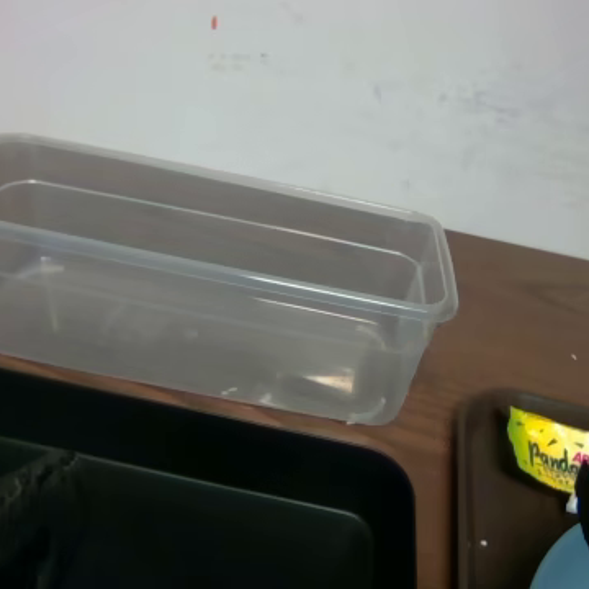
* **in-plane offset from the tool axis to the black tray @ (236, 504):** 4.8 cm left, 14.0 cm down
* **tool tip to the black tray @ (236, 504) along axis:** 12.3 cm
